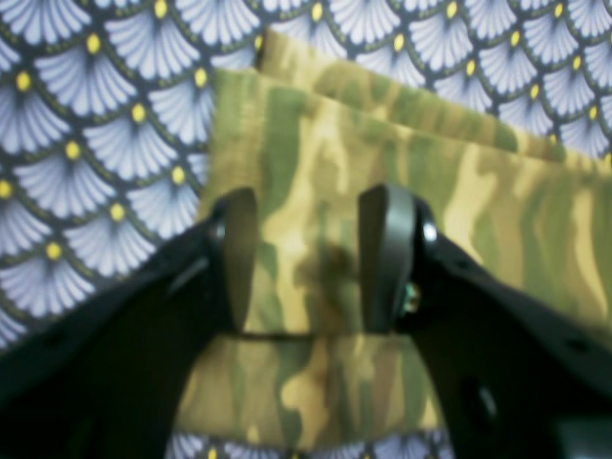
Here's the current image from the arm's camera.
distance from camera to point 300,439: 0.144 m
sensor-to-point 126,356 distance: 0.065 m
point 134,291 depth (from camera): 0.072 m
